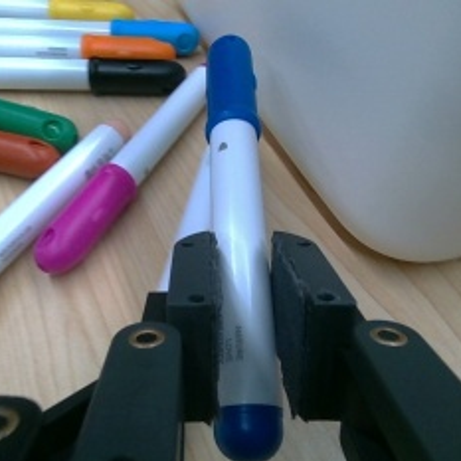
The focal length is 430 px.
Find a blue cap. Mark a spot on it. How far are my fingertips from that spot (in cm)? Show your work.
Where the fingertips would meet: at (240, 262), depth ≈ 11.2 cm
Blue cap: at (232, 82), depth ≈ 15.5 cm
Forward = object depth − fingertip depth = 15.5 − 11.2 = 4.3 cm
Right of the fingertips ≈ 0.0 cm
Down from the fingertips ≈ -6.3 cm
Distance = √(forward² + right² + down²) = √(4.3² + 0.0² + (-6.3)²) = 7.6 cm
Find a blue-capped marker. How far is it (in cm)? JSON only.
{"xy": [250, 418], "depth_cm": 8.0}
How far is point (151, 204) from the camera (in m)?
0.175
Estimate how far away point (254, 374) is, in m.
0.083
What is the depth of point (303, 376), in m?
0.074
